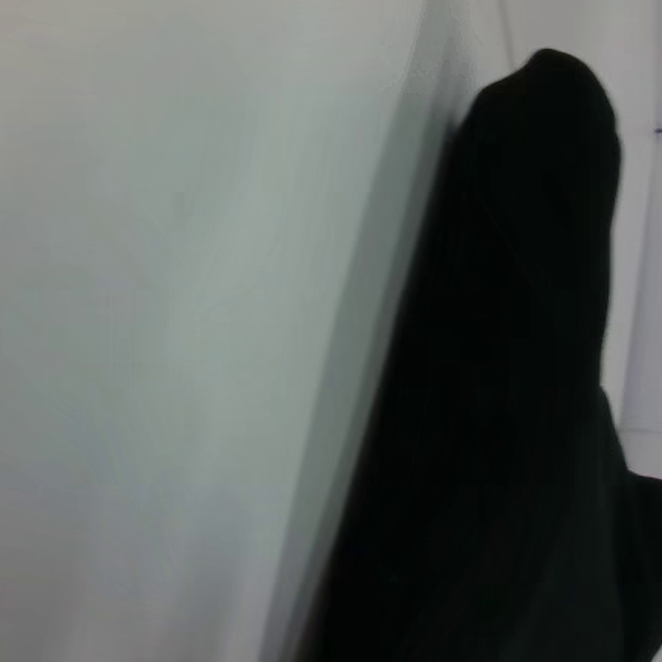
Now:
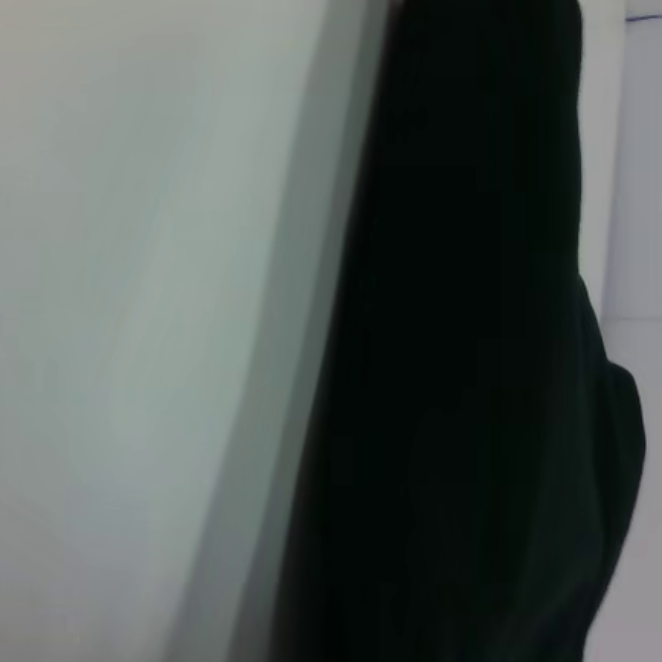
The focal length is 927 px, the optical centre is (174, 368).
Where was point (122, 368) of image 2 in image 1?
[79, 546]
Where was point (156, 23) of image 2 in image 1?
[149, 182]
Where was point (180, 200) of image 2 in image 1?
[162, 360]
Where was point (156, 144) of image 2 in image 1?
[139, 305]
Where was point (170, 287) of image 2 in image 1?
[142, 453]
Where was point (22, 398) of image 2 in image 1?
out of view
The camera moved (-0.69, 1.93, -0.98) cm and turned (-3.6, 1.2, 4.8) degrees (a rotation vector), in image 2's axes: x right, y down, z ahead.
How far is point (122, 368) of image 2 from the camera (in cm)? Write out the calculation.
Same point in image 1: (79, 546)
Lens distortion: small
Without the rotation = (79, 546) rotated by (3.6, -1.2, -4.8) degrees = (73, 495)
Parallax in y = 495 − 368 = 127 px
Pixels from centre = 495 − 368 = 127 px
Depth = (focal length × move down − pixels from centre × move ahead) ÷ parallax = (927 × 1.93 − 127 × (-0.98)) ÷ 127 = (1789.11 − (-124.46)) ÷ 127 = 1913.57 ÷ 127 = 15.1 cm
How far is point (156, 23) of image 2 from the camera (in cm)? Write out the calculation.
Same point in image 1: (149, 182)
Lens distortion: small
Without the rotation = (149, 182) rotated by (3.6, -1.2, -4.8) degrees = (111, 124)
Parallax in y = 124 − 23 = 101 px
Pixels from centre = 124 − 368 = -244 px
Depth = (focal length × move down − pixels from centre × move ahead) ÷ parallax = (927 × 1.93 − (-244) × (-0.98)) ÷ 101 = (1789.11 − 239.12) ÷ 101 = 1549.99 ÷ 101 = 15.3 cm
